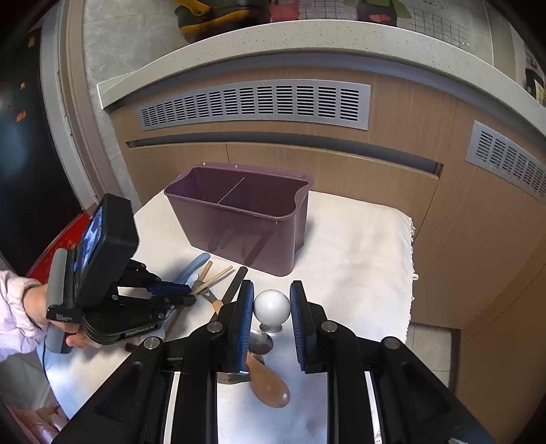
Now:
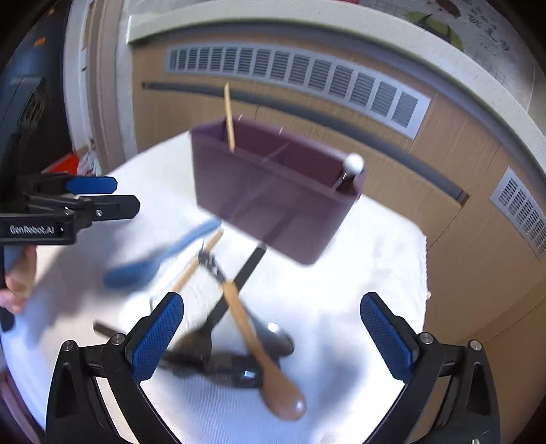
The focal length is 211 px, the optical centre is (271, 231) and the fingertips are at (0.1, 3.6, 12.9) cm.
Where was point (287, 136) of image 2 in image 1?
[244, 169]
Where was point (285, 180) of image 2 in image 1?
[237, 213]
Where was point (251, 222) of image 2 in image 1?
[232, 251]
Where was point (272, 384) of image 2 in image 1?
[258, 378]
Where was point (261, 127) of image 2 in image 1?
[221, 166]
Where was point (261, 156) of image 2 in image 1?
[223, 195]
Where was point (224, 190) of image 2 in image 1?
[202, 230]
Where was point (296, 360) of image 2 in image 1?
[277, 356]
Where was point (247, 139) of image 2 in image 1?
[213, 180]
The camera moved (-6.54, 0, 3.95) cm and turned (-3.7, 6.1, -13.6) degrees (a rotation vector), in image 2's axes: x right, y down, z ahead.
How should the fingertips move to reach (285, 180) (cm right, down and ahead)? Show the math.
In image 1: (237, 213)
Lens distortion: small
Corrected for the turn = (237, 213) rotated by (3.7, -6.1, 13.6) degrees = (220, 188)
Disparity in x = 220 - 285 = -65 px
Pixels from centre = 220 - 271 = -51 px
Depth = (focal length * move right - pixels from centre * move ahead) / disparity = (211 * (-6.54) - (-51) * 3.95) / (-65) = (-1379.94 - (-201.45)) / (-65) = -1178.49 / (-65) = 18.1 cm
Right of the camera ~ 1.2 cm
Down from the camera ~ -4.6 cm
Offset = (right, down, depth) - fingertips = (1.2, -4.6, 18.1) - (0.1, 3.6, 12.9) = (1.1, -8.2, 5.2) cm
If I closed now, would that point be between the fingertips? no
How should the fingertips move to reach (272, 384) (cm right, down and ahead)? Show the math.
In image 1: (258, 378)
Lens distortion: too large to triangulate
Depth ~ 13.5 cm
Right of the camera ~ 0.1 cm
Down from the camera ~ 12.1 cm
Offset = (right, down, depth) - fingertips = (0.1, 12.1, 13.5) - (0.1, 3.6, 12.9) = (0.0, 8.5, 0.6) cm
If I closed now, would that point be between the fingertips? no
